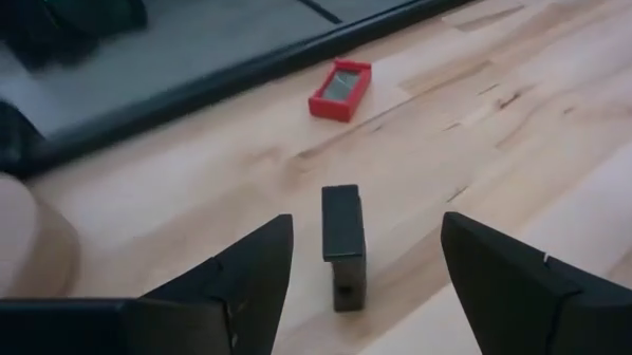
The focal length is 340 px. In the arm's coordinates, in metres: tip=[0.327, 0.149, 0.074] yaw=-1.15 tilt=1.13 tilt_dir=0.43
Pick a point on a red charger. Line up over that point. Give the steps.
Red charger: at (336, 97)
Where the gripper would land: (365, 325)
Gap right in the image ~ -0.014 m
Gap up in the image ~ 0.171 m
Image right, in the arm's axes = (cos(yaw), sin(yaw)) = (cos(-1.15), sin(-1.15)) = (0.408, -0.913)
Image up, in the arm's axes = (-sin(yaw), cos(yaw)) = (0.913, 0.408)
Move = gap right * image right + gap up * image up = -0.014 * (0.408, -0.913) + 0.171 * (0.913, 0.408) = (0.150, 0.083) m
New position = tip + move = (0.327, 0.149) + (0.150, 0.083) = (0.477, 0.232) m
Length of the move = sqrt(0.150**2 + 0.083**2) = 0.171 m
Lined up before the move (within 0.02 m)? 0.171 >= 0.02, so no
